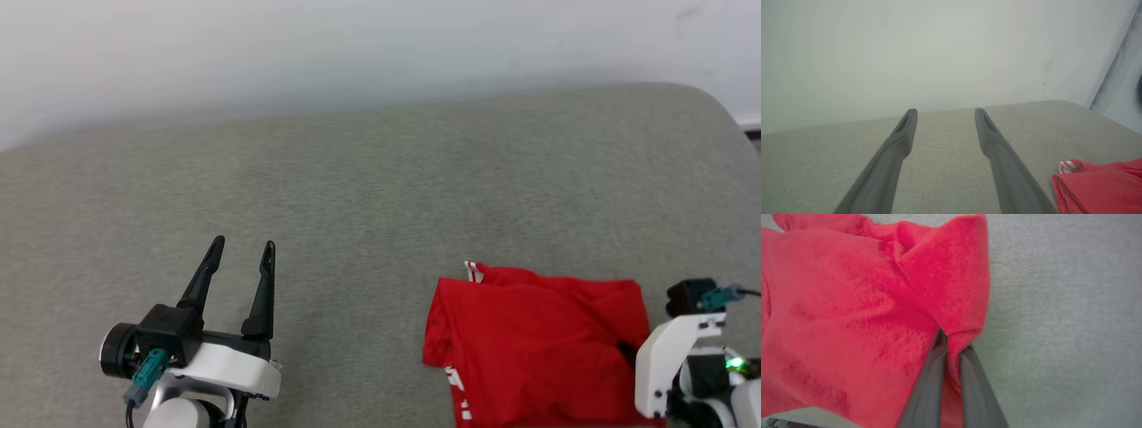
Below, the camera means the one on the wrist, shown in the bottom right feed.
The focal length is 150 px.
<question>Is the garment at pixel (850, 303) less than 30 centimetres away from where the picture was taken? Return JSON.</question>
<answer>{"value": true}</answer>
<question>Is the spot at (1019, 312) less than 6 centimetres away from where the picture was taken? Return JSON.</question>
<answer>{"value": false}</answer>
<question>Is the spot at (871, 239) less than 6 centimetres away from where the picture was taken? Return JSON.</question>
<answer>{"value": false}</answer>
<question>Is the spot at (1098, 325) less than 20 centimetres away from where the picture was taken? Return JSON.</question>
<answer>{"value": true}</answer>
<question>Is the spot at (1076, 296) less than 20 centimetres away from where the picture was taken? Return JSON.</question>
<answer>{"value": true}</answer>
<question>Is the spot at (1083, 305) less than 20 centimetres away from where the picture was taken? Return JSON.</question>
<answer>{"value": true}</answer>
